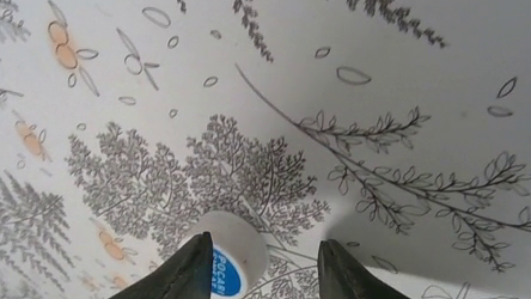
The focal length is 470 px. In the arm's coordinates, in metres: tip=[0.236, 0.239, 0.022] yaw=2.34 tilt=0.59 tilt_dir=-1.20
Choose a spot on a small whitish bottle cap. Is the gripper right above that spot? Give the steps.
Small whitish bottle cap: at (239, 262)
Spot straight below the gripper: (280, 228)
Error right in the picture ≈ -0.008 m
Error up in the picture ≈ -0.009 m
Picture right, in the arm's axes = (cos(yaw), sin(yaw)) = (cos(2.34), sin(2.34)) = (-0.696, 0.718)
Picture up, in the arm's axes = (-sin(yaw), cos(yaw)) = (-0.718, -0.696)
Move = error right * picture right + error up * picture up = -0.008 * (-0.696, 0.718) + (-0.009) * (-0.718, -0.696) = (0.012, 0.001) m
Goal = tip + move = (0.236, 0.239) + (0.012, 0.001) = (0.248, 0.240) m
Distance to move = sqrt(0.012^2 + 0.001^2) = 0.012 m
Lined up (within 0.02 m)? 0.012 < 0.02, so yes
